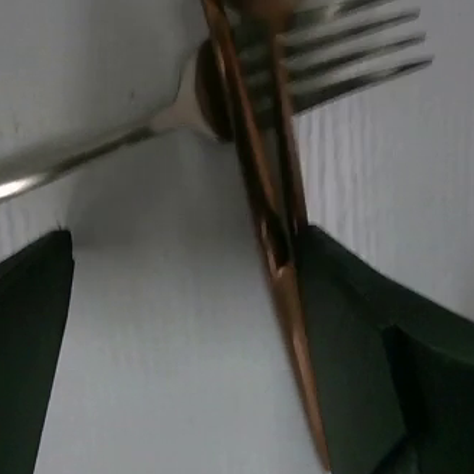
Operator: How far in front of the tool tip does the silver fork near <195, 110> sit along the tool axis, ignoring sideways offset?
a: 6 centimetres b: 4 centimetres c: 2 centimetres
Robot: c
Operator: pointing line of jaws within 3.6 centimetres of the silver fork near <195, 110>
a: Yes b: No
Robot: a
